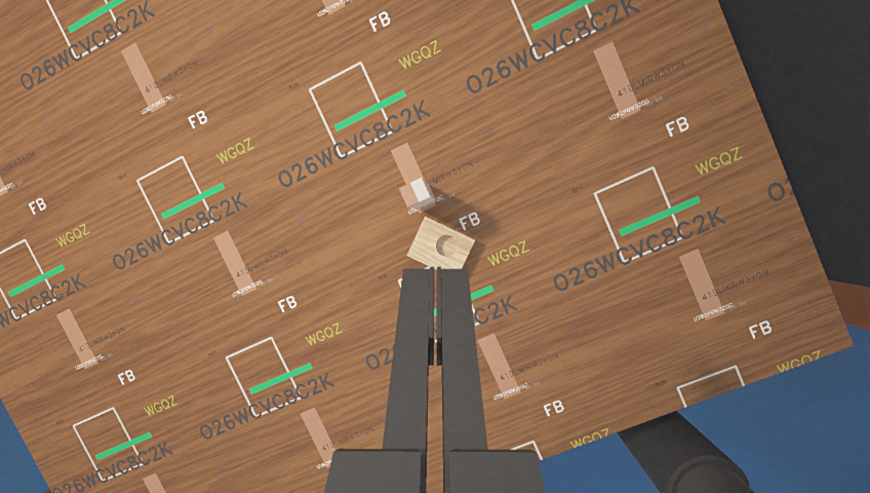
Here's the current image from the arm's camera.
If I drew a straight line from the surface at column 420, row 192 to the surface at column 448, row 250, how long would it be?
3.9 inches
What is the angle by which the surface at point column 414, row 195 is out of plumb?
89°
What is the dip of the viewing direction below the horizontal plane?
83°
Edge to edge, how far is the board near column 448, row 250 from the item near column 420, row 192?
0.4 inches
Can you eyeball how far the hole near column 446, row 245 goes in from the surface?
0.3 inches
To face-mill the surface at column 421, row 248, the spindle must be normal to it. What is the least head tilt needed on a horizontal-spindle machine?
90°
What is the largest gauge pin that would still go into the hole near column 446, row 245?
1.0 inches
